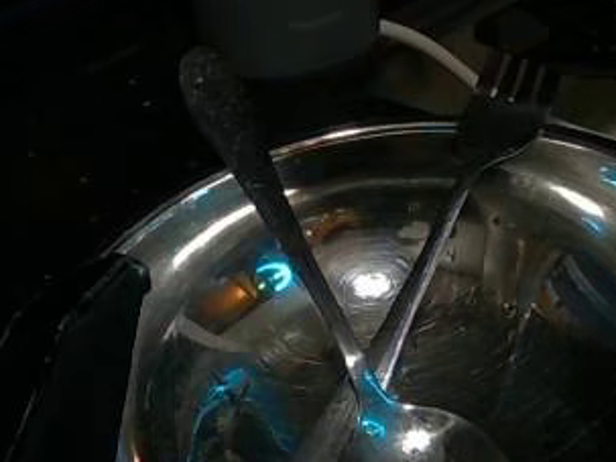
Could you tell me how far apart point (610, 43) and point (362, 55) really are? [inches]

11.2 inches

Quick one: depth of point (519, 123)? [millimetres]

214 millimetres

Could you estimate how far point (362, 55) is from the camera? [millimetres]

484 millimetres

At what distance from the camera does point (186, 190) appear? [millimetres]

228 millimetres

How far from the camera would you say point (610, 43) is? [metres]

0.208 metres

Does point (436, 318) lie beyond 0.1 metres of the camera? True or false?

true

